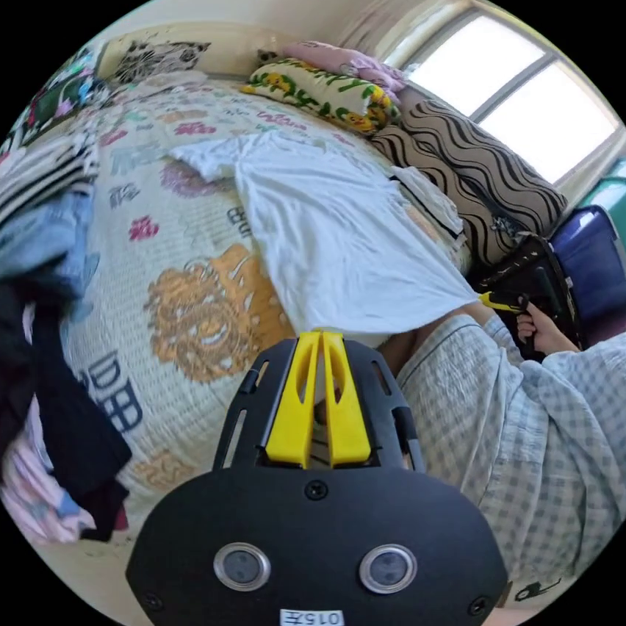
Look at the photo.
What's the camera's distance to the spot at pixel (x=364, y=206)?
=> 45.7 cm, roughly.
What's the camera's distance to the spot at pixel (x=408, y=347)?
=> 40.9 cm, roughly.
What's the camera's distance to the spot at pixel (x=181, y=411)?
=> 16.3 cm, roughly.
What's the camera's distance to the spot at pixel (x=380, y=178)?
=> 64.7 cm, roughly.
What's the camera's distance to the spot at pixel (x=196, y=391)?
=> 17.8 cm, roughly.
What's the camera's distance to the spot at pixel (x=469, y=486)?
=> 13.1 cm, roughly.
